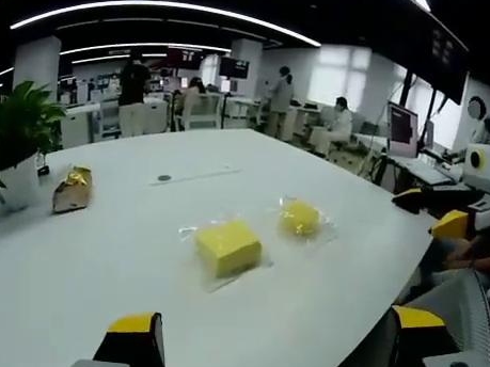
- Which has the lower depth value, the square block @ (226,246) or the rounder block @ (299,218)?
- the square block
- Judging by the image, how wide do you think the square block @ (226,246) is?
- 10.3 centimetres
